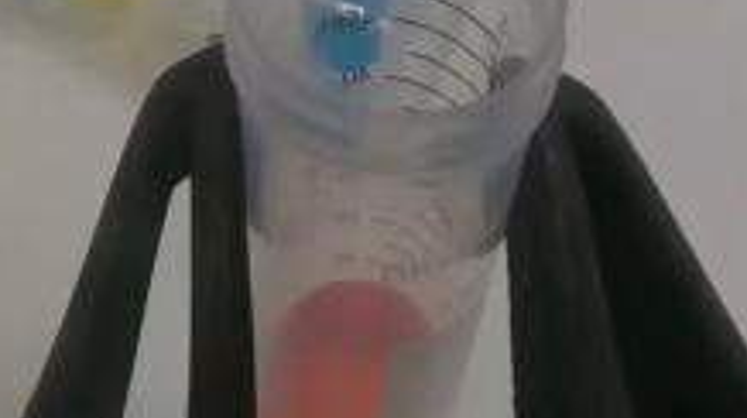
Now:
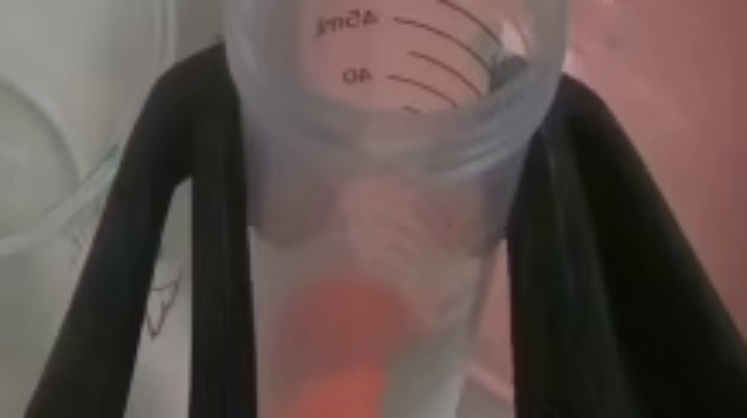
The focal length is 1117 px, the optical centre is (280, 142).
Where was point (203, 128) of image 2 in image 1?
on the gripper
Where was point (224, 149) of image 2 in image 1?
on the gripper
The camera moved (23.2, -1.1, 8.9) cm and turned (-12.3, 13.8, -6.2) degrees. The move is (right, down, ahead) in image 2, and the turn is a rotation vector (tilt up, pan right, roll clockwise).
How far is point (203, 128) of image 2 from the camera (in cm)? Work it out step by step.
In image 1: it moves with the camera, so can't triangulate
Depth by eye ≈ 11.5 cm
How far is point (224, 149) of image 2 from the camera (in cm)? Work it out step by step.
In image 1: it moves with the camera, so can't triangulate
Depth by eye ≈ 11.2 cm
